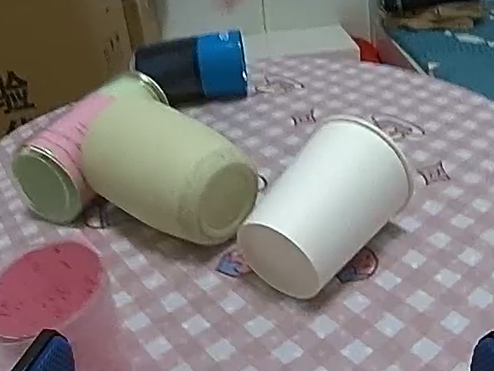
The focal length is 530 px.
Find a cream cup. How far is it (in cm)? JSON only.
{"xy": [172, 180], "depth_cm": 29.6}
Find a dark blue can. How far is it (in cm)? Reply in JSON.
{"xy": [195, 66], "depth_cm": 49.5}
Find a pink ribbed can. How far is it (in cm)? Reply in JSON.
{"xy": [61, 163], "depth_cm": 33.7}
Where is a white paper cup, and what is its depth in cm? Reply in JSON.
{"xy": [327, 207], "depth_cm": 26.6}
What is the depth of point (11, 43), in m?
1.039
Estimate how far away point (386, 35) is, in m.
1.626
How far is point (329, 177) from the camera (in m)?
0.276
